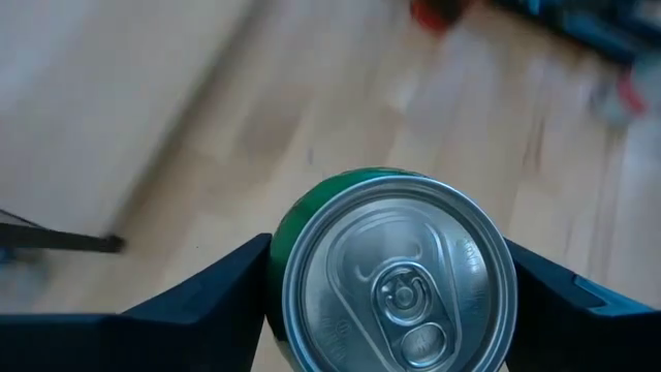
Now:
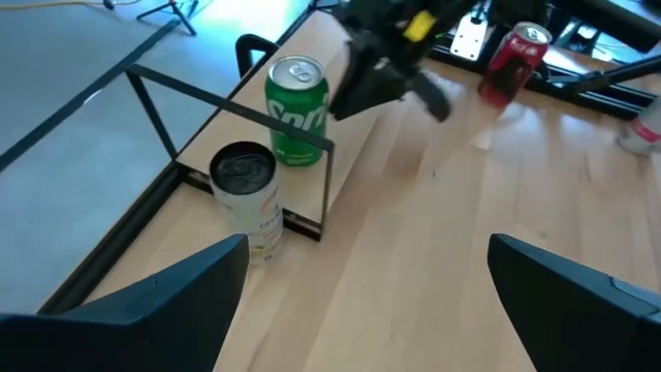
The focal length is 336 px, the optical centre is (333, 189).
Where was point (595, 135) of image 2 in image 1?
[564, 88]
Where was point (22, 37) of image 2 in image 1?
out of view
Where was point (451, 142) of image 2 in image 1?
[351, 96]
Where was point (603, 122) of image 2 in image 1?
[581, 68]
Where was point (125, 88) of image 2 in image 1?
out of view
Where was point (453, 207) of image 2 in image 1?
hidden
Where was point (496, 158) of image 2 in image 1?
[413, 126]
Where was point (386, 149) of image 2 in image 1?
[244, 108]
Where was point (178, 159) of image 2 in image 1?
out of view
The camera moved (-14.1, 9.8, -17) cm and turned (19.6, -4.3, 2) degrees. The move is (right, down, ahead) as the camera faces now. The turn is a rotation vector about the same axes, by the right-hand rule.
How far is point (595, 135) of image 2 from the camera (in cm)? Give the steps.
Same point in image 1: (564, 88)
Lens distortion: small
Without the rotation = (564, 88) rotated by (-19.6, 4.3, -2) degrees = (589, 195)
Shift in y = 195 - 135 = 60 px
Pixels from centre = 195 - 189 = 6 px
Depth = (focal length * move down - pixels from centre * move ahead) / shift = (336 * 9.8 - 6 * (-17)) / 60 = (3292.8 - (-102)) / 60 = 3394.8 / 60 = 56.6 cm
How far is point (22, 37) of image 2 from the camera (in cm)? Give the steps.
Same point in image 1: out of view, so can't triangulate
Depth by eye ≈ 187.4 cm
